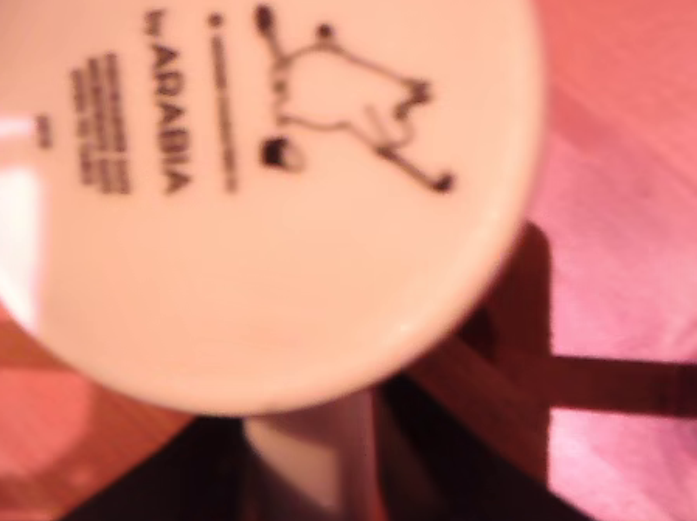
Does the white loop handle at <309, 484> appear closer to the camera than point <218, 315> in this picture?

Nope.

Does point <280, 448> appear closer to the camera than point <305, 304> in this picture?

Nope.

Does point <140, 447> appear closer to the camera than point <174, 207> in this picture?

Nope.

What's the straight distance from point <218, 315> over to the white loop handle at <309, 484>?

Roughly 3.8cm.

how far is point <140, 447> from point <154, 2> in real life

Roughly 11.5cm.

